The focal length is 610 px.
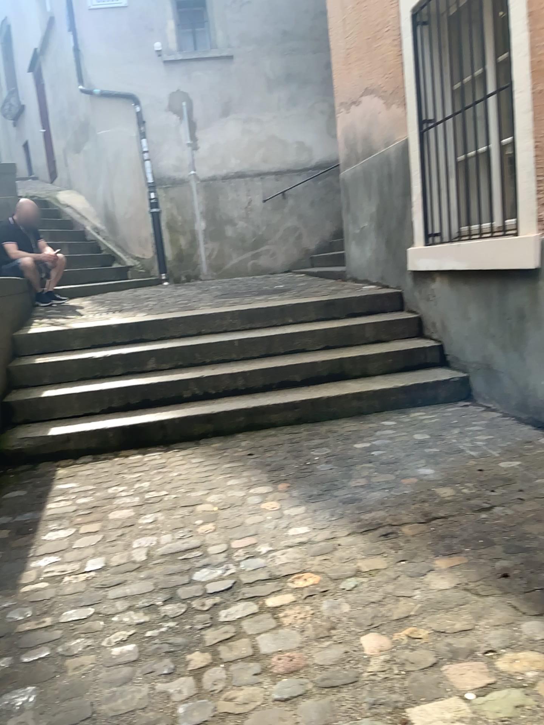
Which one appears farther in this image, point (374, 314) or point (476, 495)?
point (374, 314)

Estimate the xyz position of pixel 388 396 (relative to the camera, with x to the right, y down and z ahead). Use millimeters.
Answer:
(708, 253, 3656)

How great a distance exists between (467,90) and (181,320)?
91.2 inches

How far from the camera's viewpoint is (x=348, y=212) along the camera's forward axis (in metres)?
4.84

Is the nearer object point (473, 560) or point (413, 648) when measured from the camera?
point (413, 648)

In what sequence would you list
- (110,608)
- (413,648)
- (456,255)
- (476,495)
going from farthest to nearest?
1. (456,255)
2. (476,495)
3. (110,608)
4. (413,648)

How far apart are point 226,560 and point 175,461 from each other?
3.51 ft

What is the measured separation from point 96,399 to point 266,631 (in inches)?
89.3

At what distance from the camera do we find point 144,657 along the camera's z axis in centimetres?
150

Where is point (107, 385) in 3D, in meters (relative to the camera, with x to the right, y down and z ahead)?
(-0.98, 0.18, 3.64)

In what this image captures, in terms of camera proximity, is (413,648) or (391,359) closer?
(413,648)

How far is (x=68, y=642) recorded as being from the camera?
159cm

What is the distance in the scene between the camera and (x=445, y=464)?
261 cm

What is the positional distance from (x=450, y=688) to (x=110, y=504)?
161 cm

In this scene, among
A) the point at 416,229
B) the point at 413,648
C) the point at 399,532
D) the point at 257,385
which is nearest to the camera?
the point at 413,648

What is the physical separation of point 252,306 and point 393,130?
156cm

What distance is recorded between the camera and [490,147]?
3.28 metres

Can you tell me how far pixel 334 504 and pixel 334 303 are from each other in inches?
91.0

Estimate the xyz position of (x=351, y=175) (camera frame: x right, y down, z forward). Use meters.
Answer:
(0.62, -1.37, 4.64)

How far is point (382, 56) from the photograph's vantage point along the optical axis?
13.3 feet

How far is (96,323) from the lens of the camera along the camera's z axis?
428cm

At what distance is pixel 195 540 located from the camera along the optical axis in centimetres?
212

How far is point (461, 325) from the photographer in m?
3.50
